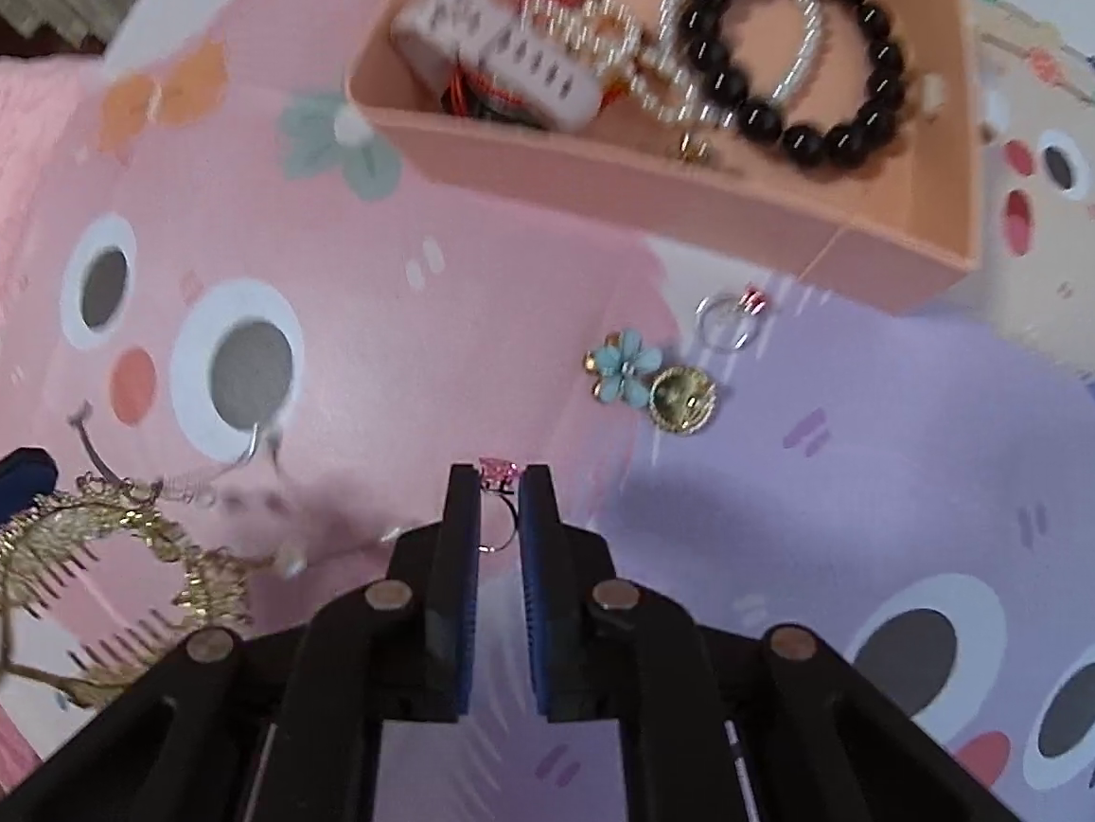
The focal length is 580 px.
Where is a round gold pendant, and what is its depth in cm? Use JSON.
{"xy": [681, 402], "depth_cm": 15.4}
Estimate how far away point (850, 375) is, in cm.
14.7
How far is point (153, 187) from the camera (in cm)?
23.5
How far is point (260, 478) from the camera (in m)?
0.190
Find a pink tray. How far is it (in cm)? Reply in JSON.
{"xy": [886, 236], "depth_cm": 10.7}
